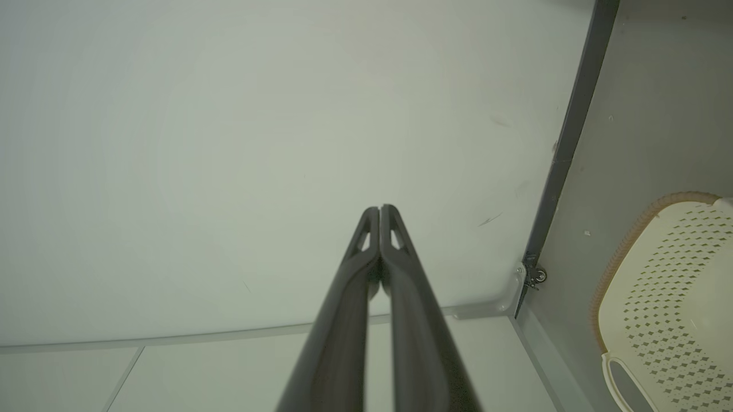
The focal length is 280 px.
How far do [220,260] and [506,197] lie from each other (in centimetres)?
71.8

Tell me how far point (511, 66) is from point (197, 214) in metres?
0.696

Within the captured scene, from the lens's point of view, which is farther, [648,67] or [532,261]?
[532,261]

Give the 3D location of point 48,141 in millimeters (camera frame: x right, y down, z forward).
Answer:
(-578, -120, 493)

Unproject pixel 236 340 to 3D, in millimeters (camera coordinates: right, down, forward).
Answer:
(-381, 400, 844)

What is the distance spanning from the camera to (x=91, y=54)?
42.5 cm

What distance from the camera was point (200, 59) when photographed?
44.9cm

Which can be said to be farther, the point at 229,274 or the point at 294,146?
the point at 229,274

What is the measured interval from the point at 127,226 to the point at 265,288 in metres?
0.353

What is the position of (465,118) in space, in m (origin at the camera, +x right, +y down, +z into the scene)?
(0.196, -0.172, 0.554)

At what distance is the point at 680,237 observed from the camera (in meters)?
0.335

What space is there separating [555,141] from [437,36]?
34.9 cm

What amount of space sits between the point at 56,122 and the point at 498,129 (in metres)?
0.822

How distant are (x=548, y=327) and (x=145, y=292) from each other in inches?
43.45

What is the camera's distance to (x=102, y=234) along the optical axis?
2.042ft

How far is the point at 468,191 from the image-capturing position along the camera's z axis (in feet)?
2.160

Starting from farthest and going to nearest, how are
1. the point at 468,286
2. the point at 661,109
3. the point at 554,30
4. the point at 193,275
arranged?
the point at 468,286 > the point at 193,275 > the point at 554,30 > the point at 661,109

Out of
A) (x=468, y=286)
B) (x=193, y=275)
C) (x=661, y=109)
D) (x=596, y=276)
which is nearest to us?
(x=661, y=109)

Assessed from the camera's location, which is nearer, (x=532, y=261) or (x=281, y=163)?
(x=281, y=163)

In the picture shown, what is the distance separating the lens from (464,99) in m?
0.531

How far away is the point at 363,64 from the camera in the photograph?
47.9cm

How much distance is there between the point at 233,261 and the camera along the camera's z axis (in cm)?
71.6

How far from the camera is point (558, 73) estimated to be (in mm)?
517
